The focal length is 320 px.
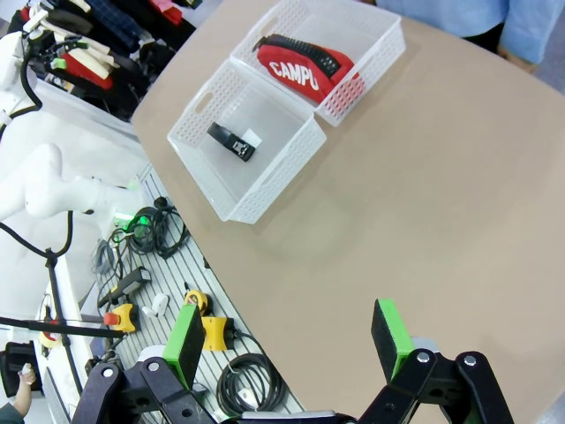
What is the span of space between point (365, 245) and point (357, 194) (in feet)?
0.248

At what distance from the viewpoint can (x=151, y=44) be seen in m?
2.991

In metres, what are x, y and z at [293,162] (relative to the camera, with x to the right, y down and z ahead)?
(0.016, -0.086, 0.495)

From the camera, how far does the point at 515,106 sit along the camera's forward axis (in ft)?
1.153

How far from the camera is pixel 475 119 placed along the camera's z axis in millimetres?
383

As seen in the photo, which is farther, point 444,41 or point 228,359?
point 228,359

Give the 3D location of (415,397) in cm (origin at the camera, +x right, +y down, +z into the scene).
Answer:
(3.7, 5.1, 7.6)

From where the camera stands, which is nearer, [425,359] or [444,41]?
[425,359]

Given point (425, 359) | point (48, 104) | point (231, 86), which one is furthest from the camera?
point (48, 104)

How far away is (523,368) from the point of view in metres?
0.276

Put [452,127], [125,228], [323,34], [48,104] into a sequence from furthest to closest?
[48,104] → [125,228] → [323,34] → [452,127]

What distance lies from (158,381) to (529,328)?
397 millimetres

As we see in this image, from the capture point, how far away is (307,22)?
610mm

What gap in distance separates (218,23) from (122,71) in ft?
7.270

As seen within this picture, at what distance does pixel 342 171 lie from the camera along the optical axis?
1.578 feet

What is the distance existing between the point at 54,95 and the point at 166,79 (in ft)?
4.352

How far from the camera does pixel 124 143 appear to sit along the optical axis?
1968mm

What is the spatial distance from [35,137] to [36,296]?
111.3cm

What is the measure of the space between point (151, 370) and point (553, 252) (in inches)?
16.68

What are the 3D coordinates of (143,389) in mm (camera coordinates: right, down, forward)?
(-46, 57, 88)

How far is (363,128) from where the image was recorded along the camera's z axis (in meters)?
0.479

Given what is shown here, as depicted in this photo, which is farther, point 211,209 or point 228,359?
point 228,359

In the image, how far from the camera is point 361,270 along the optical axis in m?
0.428
